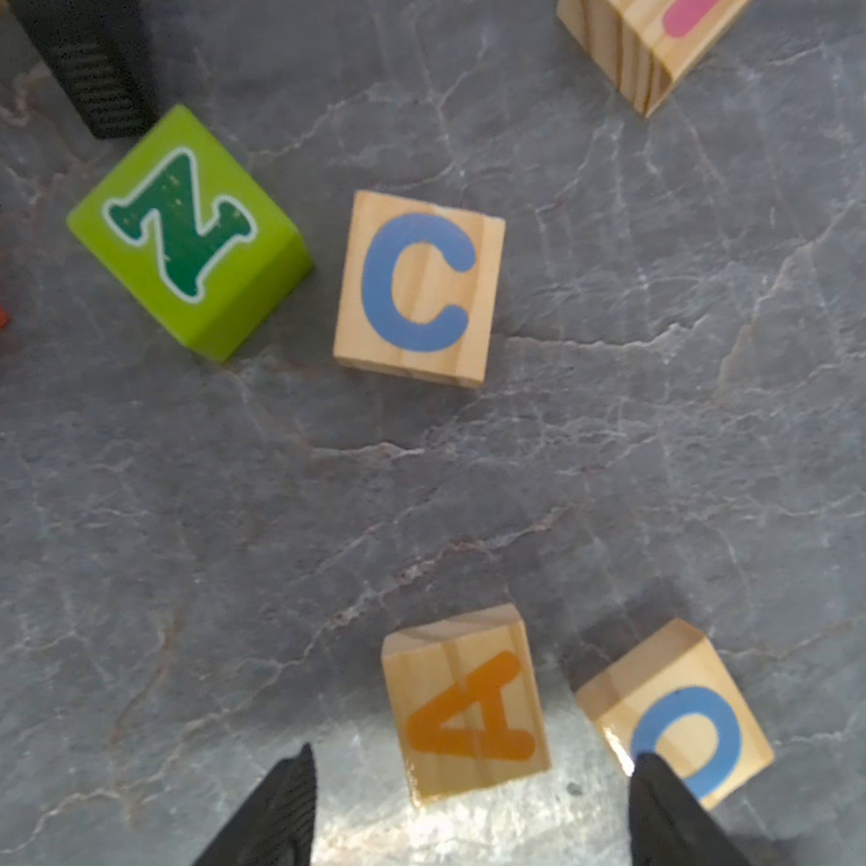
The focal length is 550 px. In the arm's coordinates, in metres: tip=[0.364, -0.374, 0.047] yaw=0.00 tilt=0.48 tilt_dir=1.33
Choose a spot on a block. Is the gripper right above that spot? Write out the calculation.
Block: at (463, 698)
Where the gripper would land: (446, 750)
Gap right in the image ≈ 0.004 m
Gap up in the image ≈ 0.010 m
Image right, in the arm's axes = (cos(yaw), sin(yaw)) = (cos(0.00), sin(0.00)) = (1.000, 0.000)
Image up, in the arm's axes = (-sin(yaw), cos(yaw)) = (0.000, 1.000)
Move = gap right · image right + gap up · image up = 0.004 · (1.000, 0.000) + 0.010 · (0.000, 1.000) = (0.004, 0.010) m
New position = tip + move = (0.364, -0.374) + (0.004, 0.010) = (0.368, -0.364) m
Distance to move = √(0.004² + 0.010²) = 0.011 m
Lined up (within 0.02 m)? 0.011 < 0.02, so yes
